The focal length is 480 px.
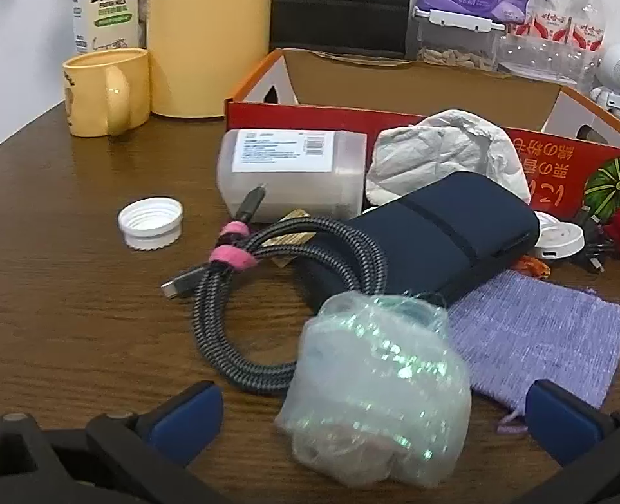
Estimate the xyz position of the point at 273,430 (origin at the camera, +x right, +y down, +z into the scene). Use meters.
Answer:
(-0.015, 0.070, 0.180)

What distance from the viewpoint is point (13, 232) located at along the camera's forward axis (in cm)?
30.1

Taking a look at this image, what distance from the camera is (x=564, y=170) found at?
0.302 m

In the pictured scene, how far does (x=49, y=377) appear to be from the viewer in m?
0.196

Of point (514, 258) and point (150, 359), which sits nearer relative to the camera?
point (150, 359)

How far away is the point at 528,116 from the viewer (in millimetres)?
499

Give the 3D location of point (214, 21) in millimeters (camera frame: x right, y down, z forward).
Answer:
(-102, -231, 440)

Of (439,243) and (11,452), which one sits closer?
(11,452)

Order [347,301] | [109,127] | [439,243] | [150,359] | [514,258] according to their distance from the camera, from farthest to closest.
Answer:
[109,127] → [514,258] → [439,243] → [150,359] → [347,301]

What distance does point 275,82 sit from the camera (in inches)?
17.38

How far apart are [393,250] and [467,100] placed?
13.65 inches

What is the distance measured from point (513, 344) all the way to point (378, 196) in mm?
136

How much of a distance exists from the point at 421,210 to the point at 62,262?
0.710ft

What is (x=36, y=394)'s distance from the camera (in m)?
0.187

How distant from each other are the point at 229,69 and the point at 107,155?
0.155 meters

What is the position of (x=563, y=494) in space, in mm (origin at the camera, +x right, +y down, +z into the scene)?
(39, 38, 61)

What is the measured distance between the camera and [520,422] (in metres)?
0.178

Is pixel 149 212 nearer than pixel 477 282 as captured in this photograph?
No

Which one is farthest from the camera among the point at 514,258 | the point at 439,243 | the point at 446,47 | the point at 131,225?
the point at 446,47

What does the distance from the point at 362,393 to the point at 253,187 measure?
15.8 centimetres

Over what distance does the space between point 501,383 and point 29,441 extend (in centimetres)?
17.8

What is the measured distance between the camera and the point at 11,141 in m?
0.456

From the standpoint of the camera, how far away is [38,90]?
2.393 feet
